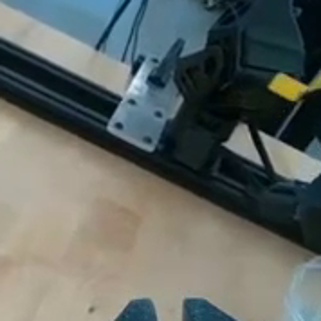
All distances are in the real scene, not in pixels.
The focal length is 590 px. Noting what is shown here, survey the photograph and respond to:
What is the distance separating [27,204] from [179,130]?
17.1 cm

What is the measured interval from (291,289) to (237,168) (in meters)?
0.151

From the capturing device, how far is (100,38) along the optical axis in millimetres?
2634

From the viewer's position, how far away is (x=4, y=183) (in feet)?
1.553

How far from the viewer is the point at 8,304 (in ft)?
1.260

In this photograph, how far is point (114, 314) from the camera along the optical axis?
1.367 feet

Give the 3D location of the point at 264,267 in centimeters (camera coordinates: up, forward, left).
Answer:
(-9.7, 52.8, -9.2)

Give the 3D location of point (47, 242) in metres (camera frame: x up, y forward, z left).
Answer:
(-0.064, 0.442, 0.088)

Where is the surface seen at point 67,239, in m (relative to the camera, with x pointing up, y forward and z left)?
(-0.062, 0.455, 0.074)

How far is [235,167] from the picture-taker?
0.596 m

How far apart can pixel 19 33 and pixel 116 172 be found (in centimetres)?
21.4

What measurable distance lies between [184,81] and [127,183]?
4.19 inches

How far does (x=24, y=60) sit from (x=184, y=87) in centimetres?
16.9

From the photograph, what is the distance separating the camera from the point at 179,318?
440mm

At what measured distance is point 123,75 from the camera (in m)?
0.672

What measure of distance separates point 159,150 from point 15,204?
6.48 inches

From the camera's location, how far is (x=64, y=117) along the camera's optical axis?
0.559 m

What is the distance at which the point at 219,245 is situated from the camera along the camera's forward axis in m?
0.527
